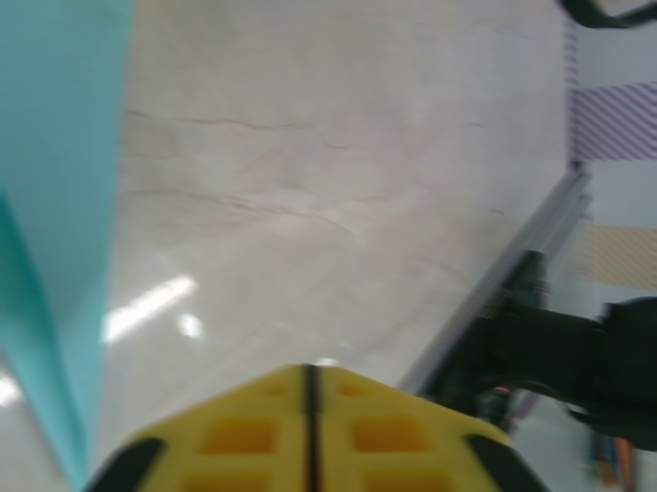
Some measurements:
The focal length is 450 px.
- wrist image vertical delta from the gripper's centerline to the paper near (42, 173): Up by 1.3 inches
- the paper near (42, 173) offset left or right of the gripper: Left by 2.7 inches
